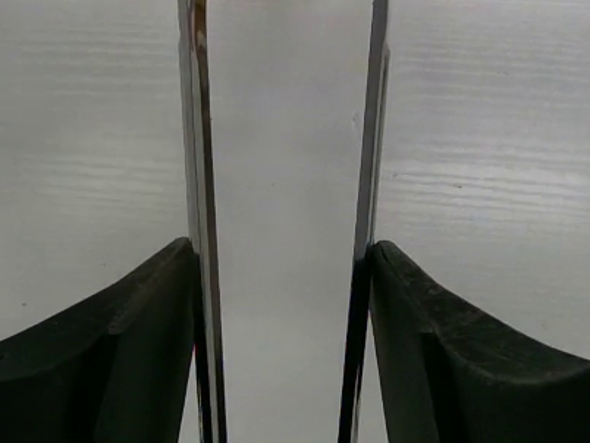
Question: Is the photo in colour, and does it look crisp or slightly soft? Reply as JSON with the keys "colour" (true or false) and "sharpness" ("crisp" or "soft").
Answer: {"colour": true, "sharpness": "soft"}

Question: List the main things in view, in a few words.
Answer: Two dark gripper fingers, two shiny metallic strips, a pale surface

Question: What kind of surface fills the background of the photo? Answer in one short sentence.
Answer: It is a pale, whitish-grey surface with a faint wood-grain pattern.

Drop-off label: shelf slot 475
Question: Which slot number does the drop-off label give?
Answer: Shelf slot 475

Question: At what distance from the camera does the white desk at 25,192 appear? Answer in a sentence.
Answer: The depth at the white desk at 25,192 is 23.8 cm.

